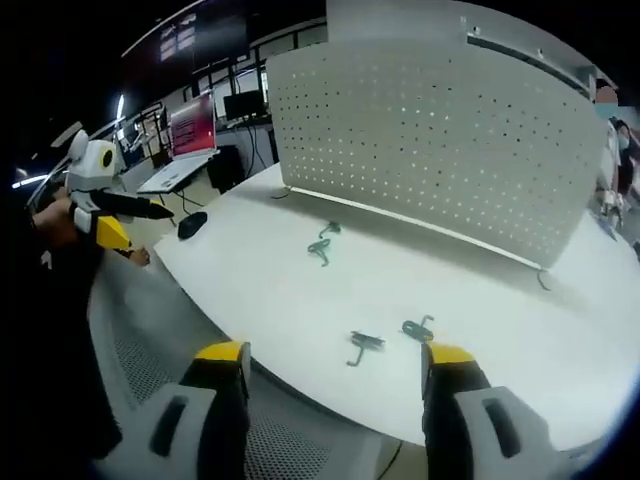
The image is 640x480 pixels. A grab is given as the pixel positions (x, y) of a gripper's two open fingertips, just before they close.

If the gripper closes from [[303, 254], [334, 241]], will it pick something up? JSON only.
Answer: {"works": true}

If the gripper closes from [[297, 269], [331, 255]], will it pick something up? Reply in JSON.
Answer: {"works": false, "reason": "misses"}

